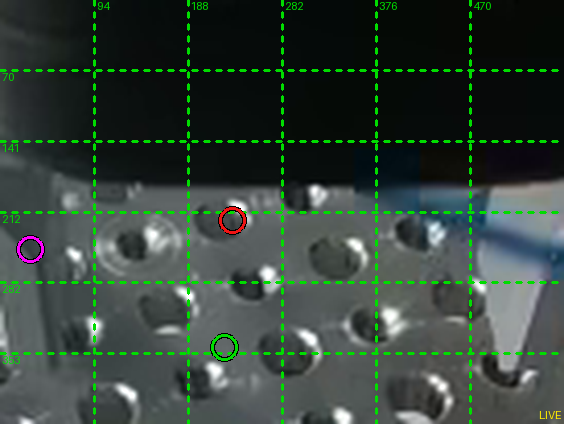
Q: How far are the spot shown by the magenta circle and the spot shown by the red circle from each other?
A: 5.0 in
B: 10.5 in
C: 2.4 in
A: C
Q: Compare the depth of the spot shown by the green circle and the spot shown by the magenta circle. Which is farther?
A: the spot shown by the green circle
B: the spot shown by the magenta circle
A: A
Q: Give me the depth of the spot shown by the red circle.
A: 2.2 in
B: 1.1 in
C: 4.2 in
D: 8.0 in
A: D
